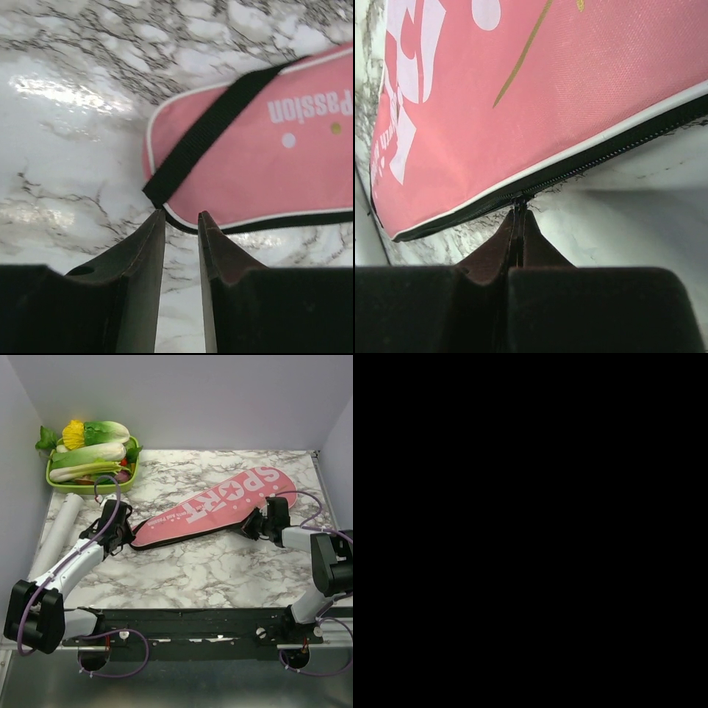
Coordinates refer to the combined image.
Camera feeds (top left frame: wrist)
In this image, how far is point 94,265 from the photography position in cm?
8.0

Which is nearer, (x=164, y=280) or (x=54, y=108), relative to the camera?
(x=54, y=108)

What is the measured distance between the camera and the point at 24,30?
0.19 meters

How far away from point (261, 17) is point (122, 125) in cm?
13.4

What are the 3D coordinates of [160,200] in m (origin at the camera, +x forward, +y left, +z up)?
(0.196, 0.011, -0.016)

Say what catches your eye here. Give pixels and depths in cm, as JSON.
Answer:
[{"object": "cover", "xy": [310, 169], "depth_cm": 20.2}]

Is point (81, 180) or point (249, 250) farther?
point (249, 250)

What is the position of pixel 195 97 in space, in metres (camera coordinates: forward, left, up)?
(0.197, -0.013, 0.053)

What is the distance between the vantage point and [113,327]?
0.06m

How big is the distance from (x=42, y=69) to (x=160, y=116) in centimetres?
8.4

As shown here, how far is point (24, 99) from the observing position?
196mm

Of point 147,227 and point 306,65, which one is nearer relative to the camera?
point 147,227

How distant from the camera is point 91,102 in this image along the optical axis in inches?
8.02

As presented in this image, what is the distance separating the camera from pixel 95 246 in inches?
8.69

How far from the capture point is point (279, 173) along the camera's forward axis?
19.9 centimetres

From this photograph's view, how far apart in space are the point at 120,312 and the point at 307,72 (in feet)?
0.67

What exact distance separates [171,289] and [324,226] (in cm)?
15.1

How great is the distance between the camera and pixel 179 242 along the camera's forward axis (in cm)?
23.3
